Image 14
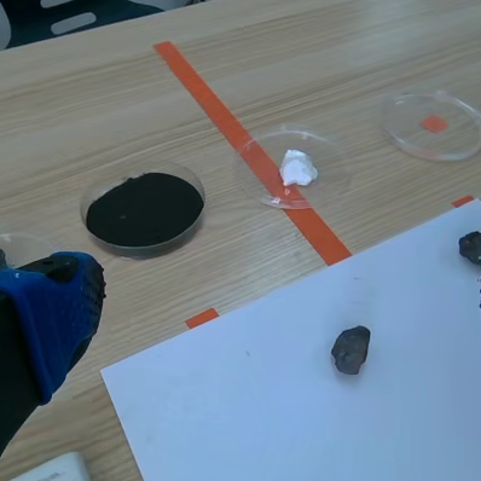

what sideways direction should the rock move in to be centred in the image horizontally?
Left
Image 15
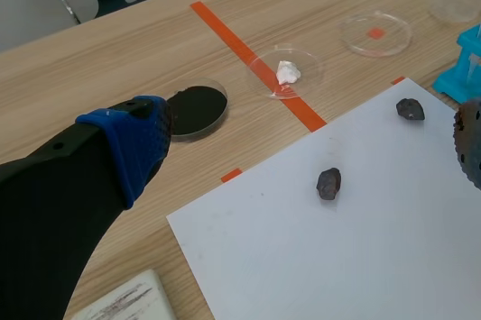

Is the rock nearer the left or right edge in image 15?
Right
